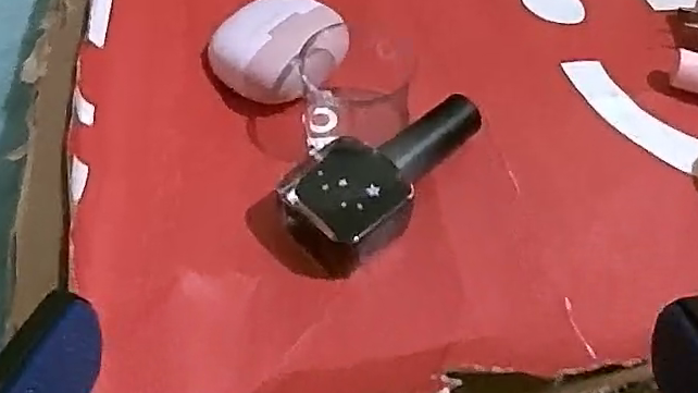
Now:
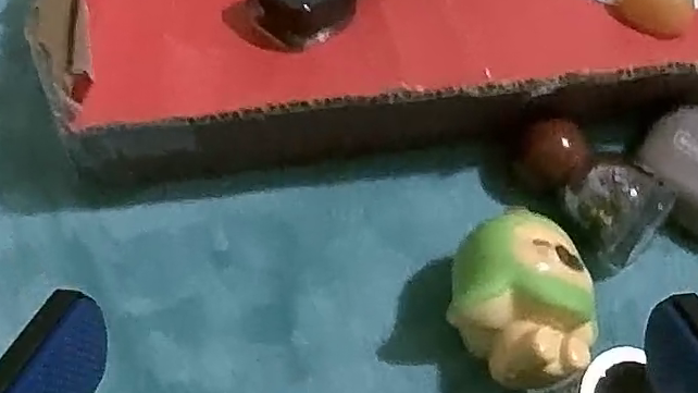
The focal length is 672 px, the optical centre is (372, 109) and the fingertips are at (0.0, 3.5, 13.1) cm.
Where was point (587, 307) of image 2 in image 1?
out of view
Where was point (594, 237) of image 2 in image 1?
out of view
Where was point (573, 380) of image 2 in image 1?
out of view
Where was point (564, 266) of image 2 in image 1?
out of view
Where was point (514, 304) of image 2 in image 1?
out of view
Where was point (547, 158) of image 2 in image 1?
out of view
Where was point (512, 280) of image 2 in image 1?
out of view
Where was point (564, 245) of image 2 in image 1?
out of view
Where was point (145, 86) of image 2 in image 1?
[152, 368]
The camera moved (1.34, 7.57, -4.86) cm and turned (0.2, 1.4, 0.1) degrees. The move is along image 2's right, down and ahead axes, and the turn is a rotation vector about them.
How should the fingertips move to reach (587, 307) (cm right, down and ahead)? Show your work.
Match in image 1: out of view, so can't triangulate
Depth ≈ 15.9 cm
Right of the camera ≈ 5.5 cm
Down from the camera ≈ 5.0 cm
Offset = (right, down, depth) - fingertips = (5.5, 5.0, 15.9) - (0.0, 3.5, 13.1) = (5.5, 1.5, 2.8) cm
Between the fingers? no
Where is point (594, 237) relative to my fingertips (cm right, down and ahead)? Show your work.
Match in image 1: out of view, so can't triangulate
Depth ≈ 19.7 cm
Right of the camera ≈ 6.8 cm
Down from the camera ≈ 4.0 cm
Offset = (right, down, depth) - fingertips = (6.8, 4.0, 19.7) - (0.0, 3.5, 13.1) = (6.8, 0.5, 6.6) cm
Between the fingers? no
